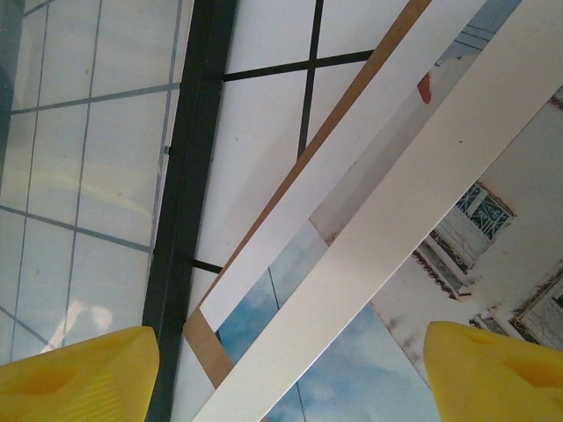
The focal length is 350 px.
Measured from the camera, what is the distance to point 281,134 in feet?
0.52

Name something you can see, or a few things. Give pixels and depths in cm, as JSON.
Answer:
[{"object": "cream mat", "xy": [396, 207], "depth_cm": 12.7}, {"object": "brown board", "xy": [204, 338], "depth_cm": 17.9}]

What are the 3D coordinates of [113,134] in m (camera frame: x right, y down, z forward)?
(-0.118, -0.056, 0.243)

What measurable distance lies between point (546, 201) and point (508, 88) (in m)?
0.04

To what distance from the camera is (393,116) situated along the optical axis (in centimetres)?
12.9

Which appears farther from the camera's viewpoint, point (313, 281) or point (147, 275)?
point (147, 275)

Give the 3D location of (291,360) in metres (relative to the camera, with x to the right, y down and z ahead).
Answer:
(0.004, 0.063, 0.149)

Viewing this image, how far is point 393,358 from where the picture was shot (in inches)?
4.90

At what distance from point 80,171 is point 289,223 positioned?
0.20 metres

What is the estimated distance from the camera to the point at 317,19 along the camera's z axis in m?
0.15

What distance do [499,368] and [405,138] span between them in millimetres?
84

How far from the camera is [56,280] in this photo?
0.28 meters

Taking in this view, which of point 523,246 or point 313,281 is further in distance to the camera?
point 313,281

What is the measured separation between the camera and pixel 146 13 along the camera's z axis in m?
0.23

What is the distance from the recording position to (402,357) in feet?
0.40

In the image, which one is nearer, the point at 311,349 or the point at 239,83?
the point at 311,349

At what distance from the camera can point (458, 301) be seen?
113 mm

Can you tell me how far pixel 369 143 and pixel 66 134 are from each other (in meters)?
0.27
